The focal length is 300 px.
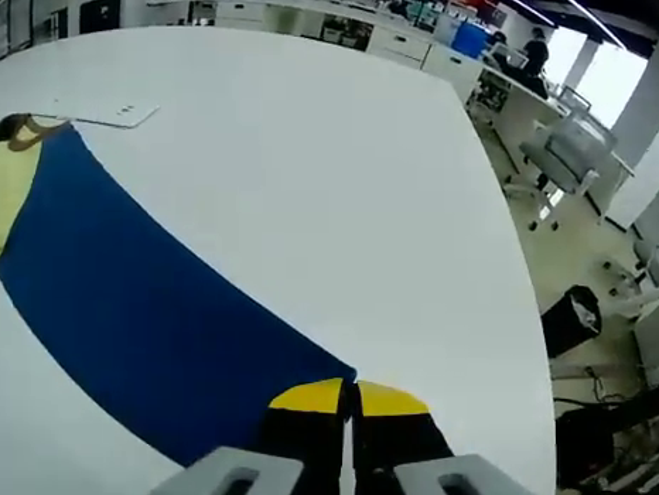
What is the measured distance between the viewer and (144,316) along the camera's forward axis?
5.76 inches

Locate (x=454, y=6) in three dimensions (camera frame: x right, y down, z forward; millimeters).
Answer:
(2305, -4574, 3914)

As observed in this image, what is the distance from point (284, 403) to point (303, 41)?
82.4 centimetres

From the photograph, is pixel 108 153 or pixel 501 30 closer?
pixel 108 153

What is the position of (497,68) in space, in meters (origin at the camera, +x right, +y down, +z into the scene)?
(1.189, -1.287, 1.617)

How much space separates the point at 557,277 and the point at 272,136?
6.879 feet

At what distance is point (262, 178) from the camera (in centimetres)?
24.9

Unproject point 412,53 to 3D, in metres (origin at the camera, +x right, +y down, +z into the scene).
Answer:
(0.524, -1.265, 1.593)

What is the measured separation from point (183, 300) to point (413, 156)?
0.292 m

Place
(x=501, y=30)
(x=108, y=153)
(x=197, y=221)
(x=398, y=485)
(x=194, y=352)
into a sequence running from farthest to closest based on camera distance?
(x=501, y=30) > (x=108, y=153) > (x=197, y=221) > (x=194, y=352) > (x=398, y=485)

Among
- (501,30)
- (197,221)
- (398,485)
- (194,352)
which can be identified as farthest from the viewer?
(501,30)

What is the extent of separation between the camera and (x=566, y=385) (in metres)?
1.047

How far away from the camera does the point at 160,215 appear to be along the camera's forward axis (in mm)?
201

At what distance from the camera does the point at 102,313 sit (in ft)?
0.456

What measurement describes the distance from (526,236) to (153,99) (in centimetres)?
221.0

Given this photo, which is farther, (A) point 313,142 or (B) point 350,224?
(A) point 313,142

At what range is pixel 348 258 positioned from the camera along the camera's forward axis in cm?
21.3

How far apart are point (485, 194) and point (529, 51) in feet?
12.560

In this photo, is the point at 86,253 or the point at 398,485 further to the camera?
the point at 86,253

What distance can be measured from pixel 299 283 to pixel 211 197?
0.103 metres

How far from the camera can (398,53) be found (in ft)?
5.293

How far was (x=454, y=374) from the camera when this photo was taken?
16.8cm

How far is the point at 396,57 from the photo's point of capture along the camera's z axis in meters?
1.633
